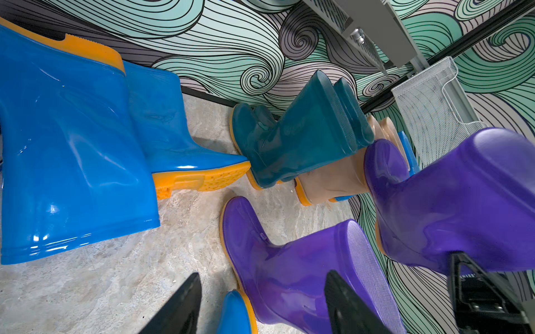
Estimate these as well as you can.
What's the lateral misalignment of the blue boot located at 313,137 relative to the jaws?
9.5 centimetres right
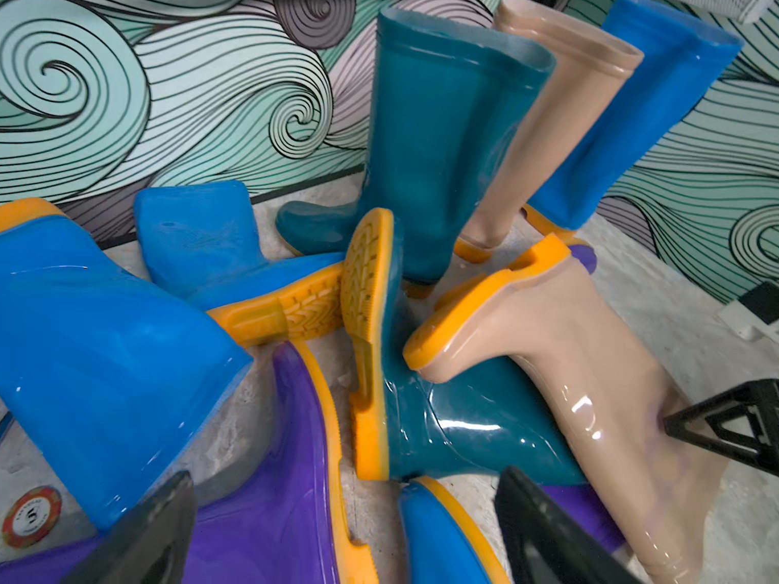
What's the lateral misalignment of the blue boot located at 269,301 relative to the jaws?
7.9 centimetres left
